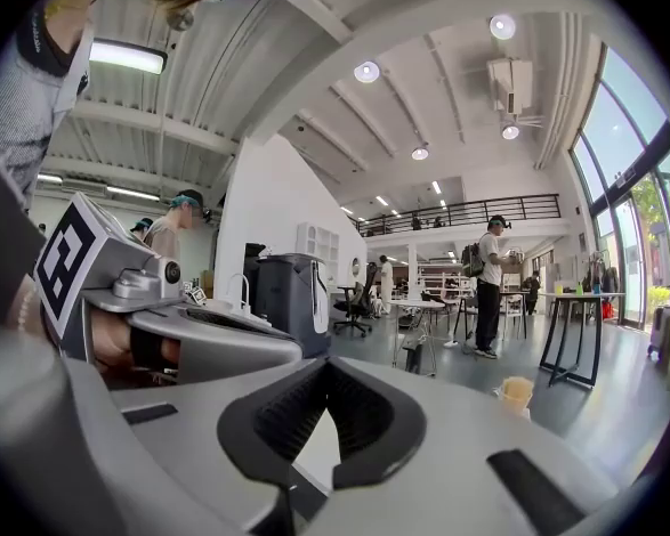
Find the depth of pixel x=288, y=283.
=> It's about 156.7 centimetres away.
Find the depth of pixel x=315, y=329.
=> It's about 174.4 centimetres away.
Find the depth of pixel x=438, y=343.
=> It's about 211.8 centimetres away.
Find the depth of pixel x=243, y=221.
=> It's about 162.1 centimetres away.
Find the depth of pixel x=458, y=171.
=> It's about 512.1 centimetres away.
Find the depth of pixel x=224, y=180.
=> It's about 238.1 centimetres away.
